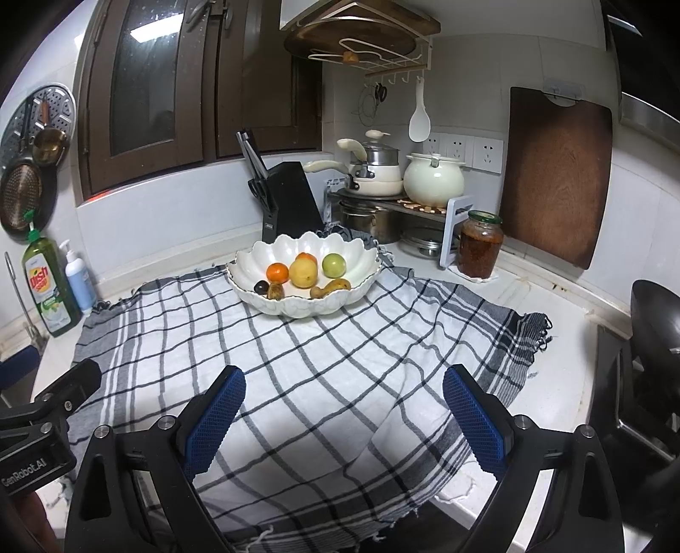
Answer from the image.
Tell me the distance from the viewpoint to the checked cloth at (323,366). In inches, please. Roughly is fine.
approximately 13 in
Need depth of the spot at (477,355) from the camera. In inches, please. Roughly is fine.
approximately 14 in
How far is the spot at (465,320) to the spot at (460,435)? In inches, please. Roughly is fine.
approximately 9 in
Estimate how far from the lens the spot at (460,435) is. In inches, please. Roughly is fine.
approximately 9 in
